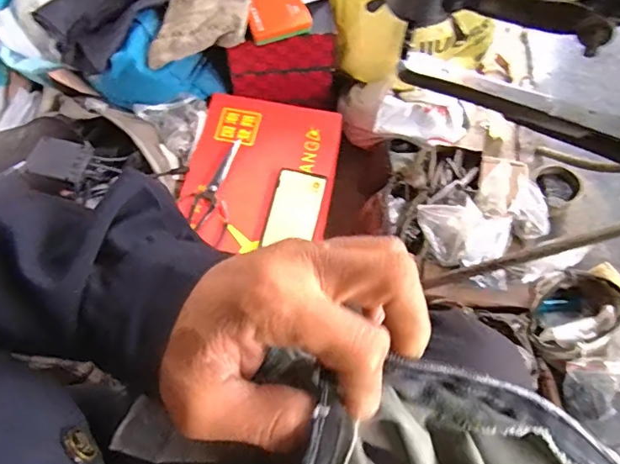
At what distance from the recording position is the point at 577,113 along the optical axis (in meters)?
0.430

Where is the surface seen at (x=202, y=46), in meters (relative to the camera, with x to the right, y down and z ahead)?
(-0.154, -0.265, 0.697)

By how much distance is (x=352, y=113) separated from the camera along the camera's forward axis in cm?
79.8

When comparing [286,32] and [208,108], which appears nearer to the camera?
[286,32]

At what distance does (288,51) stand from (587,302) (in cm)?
57.6

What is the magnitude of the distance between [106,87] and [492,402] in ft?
2.274

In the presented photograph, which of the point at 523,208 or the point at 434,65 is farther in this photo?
the point at 523,208

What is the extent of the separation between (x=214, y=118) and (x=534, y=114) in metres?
0.481

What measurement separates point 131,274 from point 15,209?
8.3 cm

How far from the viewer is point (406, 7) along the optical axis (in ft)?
1.206

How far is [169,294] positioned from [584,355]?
2.177ft

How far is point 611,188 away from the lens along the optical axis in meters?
0.841

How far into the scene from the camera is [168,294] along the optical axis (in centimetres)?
22.5

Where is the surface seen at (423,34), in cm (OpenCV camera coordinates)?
(16.2, -28.2, 70.5)

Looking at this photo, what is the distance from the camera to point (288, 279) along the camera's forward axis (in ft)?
0.670

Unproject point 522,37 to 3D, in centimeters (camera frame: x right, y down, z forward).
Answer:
(41.5, -38.1, 97.0)

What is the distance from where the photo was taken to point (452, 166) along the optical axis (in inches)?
30.55

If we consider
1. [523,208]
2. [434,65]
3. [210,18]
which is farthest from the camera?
[523,208]

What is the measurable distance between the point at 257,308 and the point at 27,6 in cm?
73.9

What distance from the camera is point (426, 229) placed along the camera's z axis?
73.7 centimetres

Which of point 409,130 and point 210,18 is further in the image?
point 409,130

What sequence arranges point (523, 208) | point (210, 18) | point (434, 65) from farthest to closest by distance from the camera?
point (523, 208), point (210, 18), point (434, 65)

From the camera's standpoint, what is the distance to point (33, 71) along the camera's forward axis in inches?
28.28
